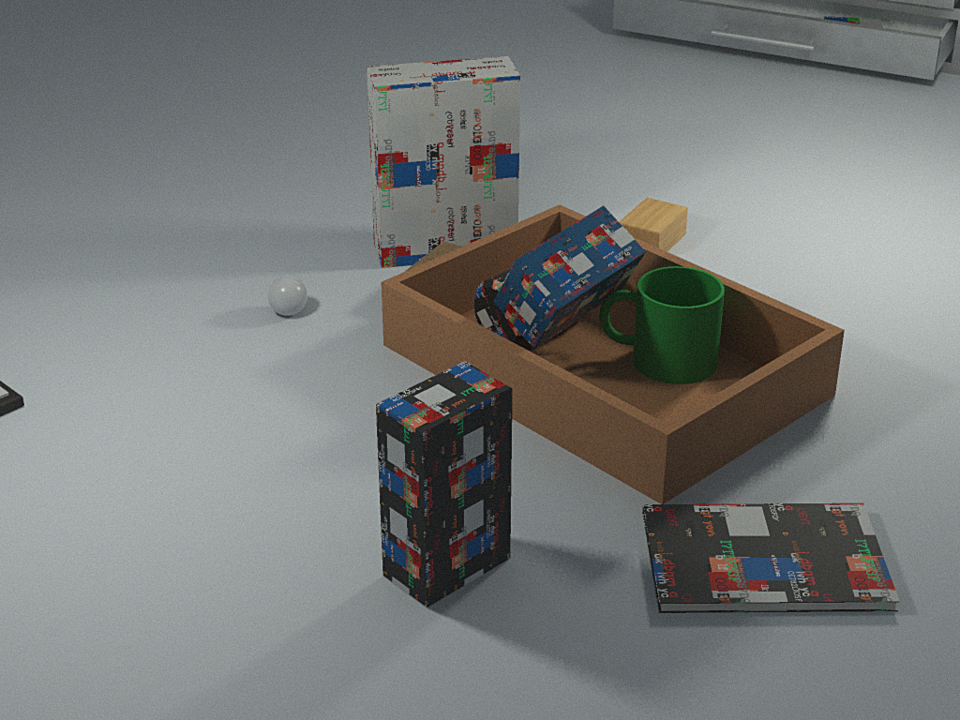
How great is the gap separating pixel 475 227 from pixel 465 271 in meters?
0.128

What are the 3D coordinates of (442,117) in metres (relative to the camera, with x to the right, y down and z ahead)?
(-0.040, -0.262, 1.683)

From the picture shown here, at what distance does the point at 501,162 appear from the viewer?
1.724m

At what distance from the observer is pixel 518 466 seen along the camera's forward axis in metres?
1.434

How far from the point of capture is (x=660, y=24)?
7.703 ft

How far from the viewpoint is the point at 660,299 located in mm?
1589

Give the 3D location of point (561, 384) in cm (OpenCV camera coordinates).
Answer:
(7.4, 2.3, 142.7)

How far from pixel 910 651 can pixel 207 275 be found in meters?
0.892

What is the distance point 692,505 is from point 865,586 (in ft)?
0.554

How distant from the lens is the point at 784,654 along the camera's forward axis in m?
1.218

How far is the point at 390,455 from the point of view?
1.221m

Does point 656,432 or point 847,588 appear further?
point 656,432

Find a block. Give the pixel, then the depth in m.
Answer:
[656, 222], 1.780 m

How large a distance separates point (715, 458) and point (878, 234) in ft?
1.776

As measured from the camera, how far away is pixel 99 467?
1433 mm

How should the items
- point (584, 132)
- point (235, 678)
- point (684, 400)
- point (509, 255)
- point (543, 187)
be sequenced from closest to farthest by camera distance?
point (235, 678) < point (684, 400) < point (509, 255) < point (543, 187) < point (584, 132)

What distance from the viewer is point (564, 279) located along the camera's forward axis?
148.9 centimetres

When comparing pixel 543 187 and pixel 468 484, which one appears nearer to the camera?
pixel 468 484
